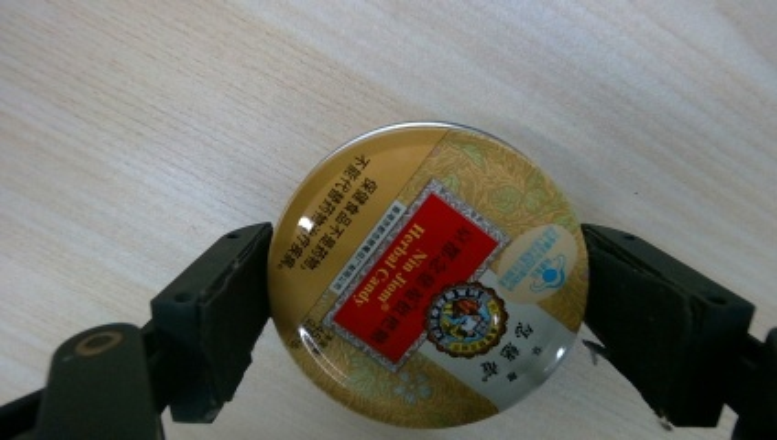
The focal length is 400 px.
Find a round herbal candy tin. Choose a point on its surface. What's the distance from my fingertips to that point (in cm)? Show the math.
Where the fingertips would meet: pixel (419, 242), depth: about 11.2 cm
Round herbal candy tin: pixel (427, 268), depth: about 8.6 cm
Ahead = object depth - fingertip depth = 8.6 - 11.2 = -2.6 cm
Right of the fingertips: about 0.0 cm
Down from the fingertips: about 0.4 cm
Distance = sqrt(ahead^2 + right^2 + down^2) = sqrt((-2.6)^2 + 0.0^2 + 0.4^2) = 2.6 cm
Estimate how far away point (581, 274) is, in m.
0.076
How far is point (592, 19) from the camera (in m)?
0.095
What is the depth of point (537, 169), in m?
0.081
